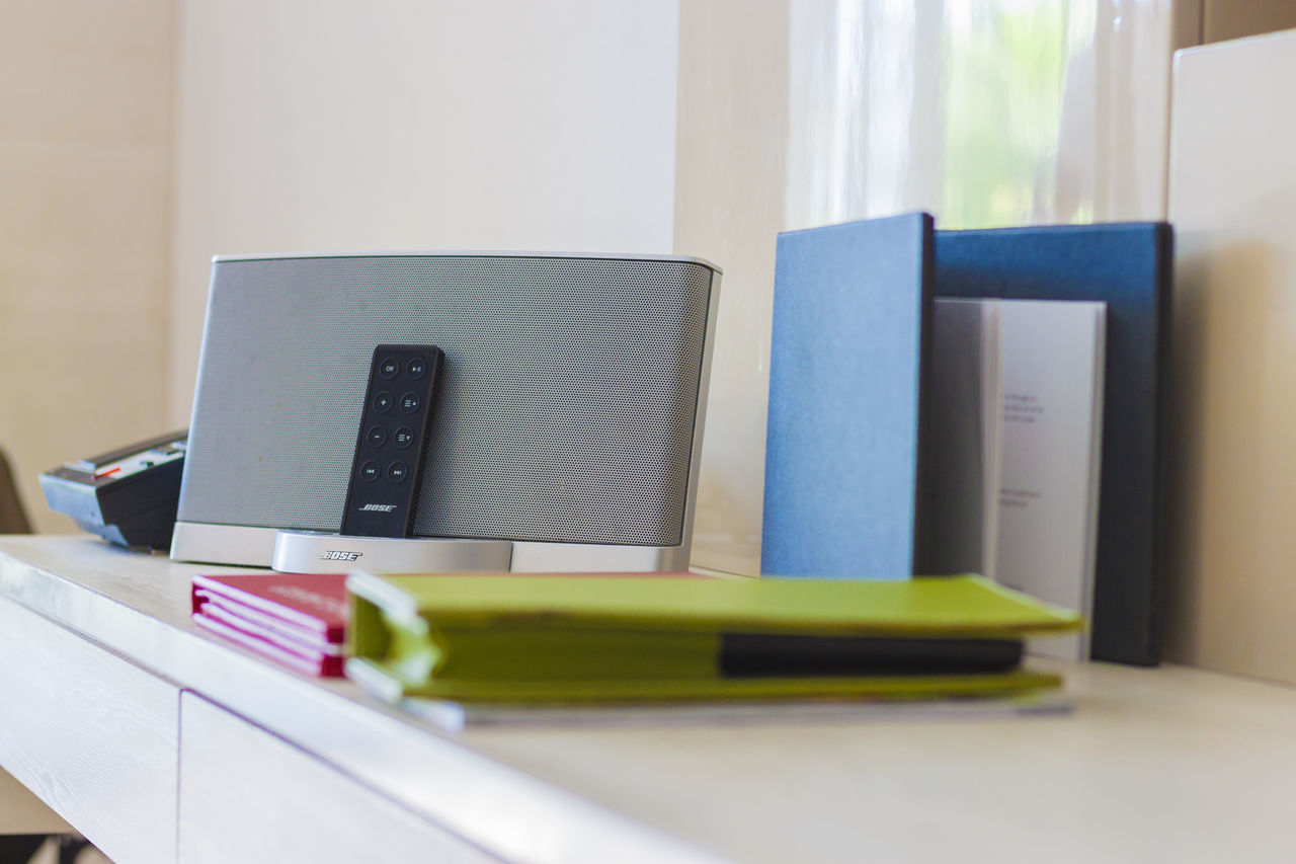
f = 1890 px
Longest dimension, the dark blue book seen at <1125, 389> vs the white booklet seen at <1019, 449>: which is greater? dark blue book
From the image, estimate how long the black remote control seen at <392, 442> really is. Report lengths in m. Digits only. 0.114
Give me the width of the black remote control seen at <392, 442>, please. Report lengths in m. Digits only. 0.040
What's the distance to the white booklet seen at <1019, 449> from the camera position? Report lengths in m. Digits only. 0.910
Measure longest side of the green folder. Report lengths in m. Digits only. 0.273
